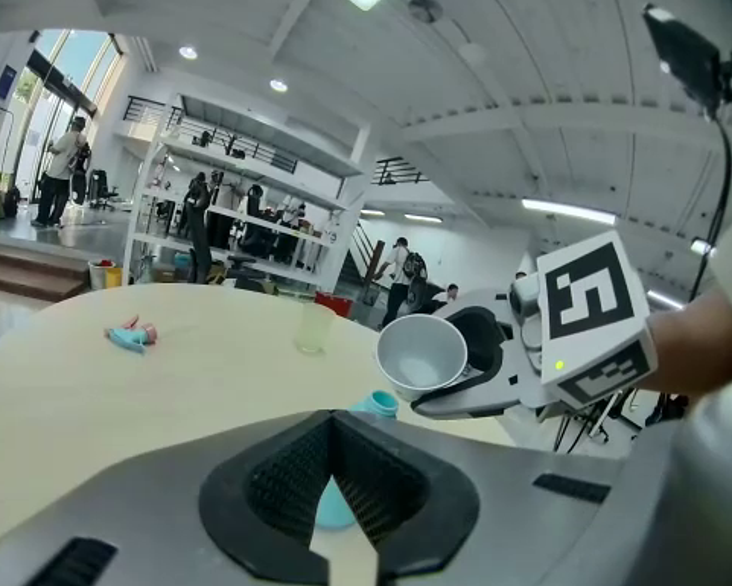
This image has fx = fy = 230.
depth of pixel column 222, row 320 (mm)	469
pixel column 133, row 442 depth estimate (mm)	132
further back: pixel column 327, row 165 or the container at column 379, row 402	pixel column 327, row 165
